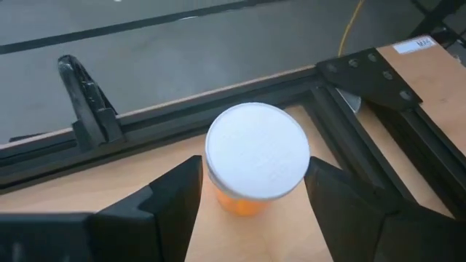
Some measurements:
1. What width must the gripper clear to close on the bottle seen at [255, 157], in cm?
4.4
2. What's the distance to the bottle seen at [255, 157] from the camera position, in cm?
9.4
